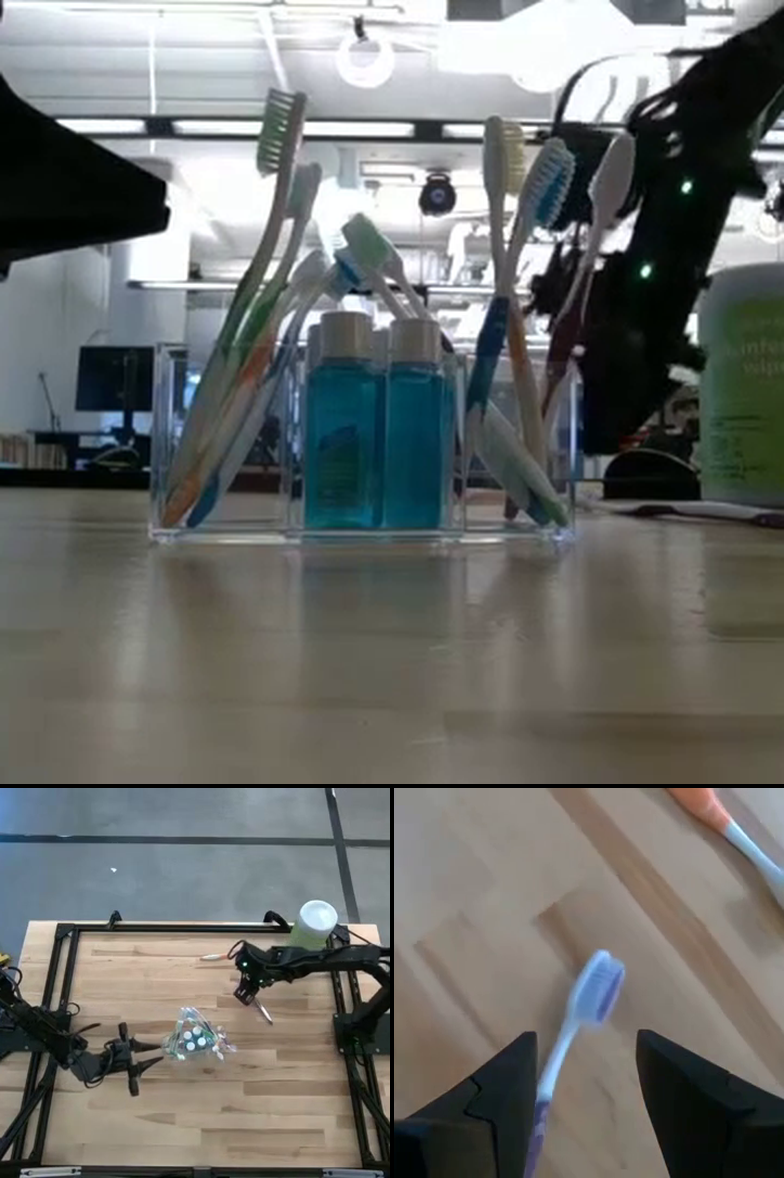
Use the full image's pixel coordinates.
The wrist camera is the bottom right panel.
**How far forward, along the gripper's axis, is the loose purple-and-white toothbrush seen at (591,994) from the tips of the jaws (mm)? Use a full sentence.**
The axial distance from the jaws to the loose purple-and-white toothbrush seen at (591,994) is 40 millimeters.

